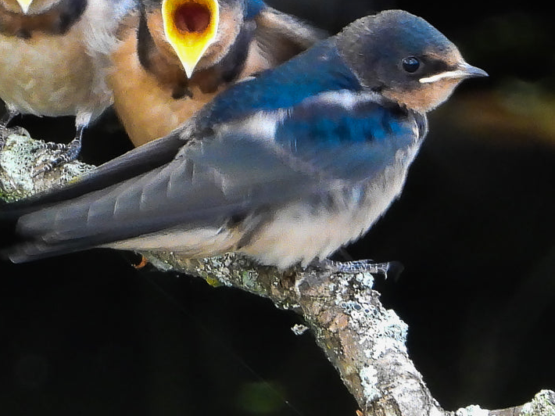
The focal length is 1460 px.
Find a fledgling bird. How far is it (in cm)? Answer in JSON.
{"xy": [268, 156], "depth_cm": 32.5}
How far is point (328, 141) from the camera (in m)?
0.334
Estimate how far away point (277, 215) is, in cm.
33.3
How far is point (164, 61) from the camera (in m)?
0.362
